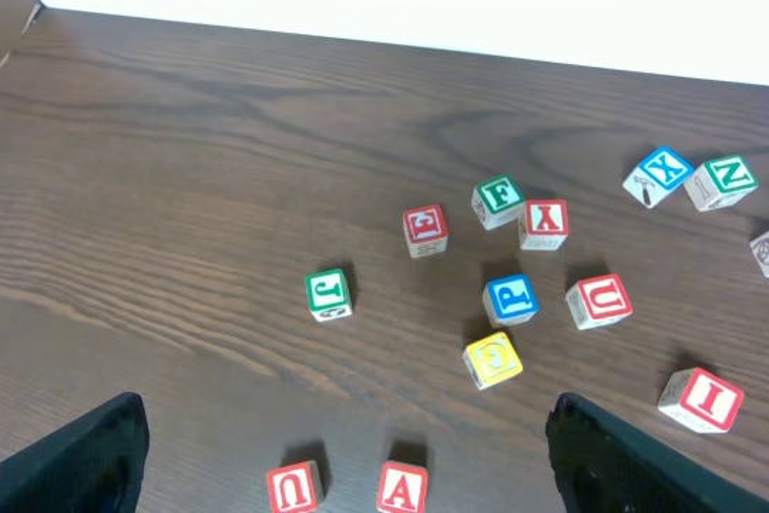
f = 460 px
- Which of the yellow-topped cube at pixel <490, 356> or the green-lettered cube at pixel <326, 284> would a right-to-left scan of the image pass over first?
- The yellow-topped cube
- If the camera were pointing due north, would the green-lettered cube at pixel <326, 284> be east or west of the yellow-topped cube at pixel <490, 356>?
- West
